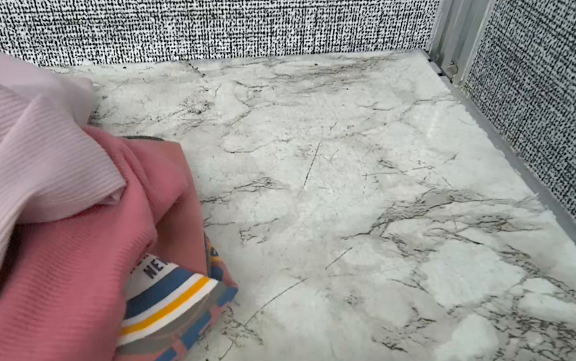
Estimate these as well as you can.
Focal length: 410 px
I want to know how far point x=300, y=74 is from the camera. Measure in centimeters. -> Its depth is about 39.3 centimetres.
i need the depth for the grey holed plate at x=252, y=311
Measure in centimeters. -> I don't see the grey holed plate anywhere in the frame.
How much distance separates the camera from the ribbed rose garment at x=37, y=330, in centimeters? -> It's roughly 11.3 centimetres from the lens.
